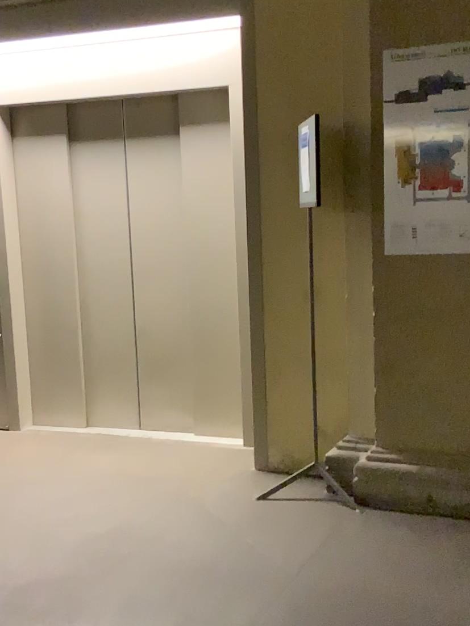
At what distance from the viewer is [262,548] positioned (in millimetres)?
3736

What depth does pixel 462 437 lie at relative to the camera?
13.6 feet

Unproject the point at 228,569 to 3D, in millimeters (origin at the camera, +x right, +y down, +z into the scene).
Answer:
(-24, 1007, 3533)

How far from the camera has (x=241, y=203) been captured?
15.6ft

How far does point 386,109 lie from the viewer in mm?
4048

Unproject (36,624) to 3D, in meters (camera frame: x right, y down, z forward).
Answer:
(-0.68, 1.08, 3.11)

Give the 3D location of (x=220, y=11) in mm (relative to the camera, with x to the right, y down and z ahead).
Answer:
(-78, -1601, 4837)

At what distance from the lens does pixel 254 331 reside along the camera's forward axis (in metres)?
4.81

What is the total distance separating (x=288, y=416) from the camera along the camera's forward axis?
4747 mm

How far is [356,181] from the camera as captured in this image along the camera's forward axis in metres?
4.24

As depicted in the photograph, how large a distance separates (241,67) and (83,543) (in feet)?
8.20

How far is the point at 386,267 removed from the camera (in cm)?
415

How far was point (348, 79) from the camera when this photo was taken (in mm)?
4440
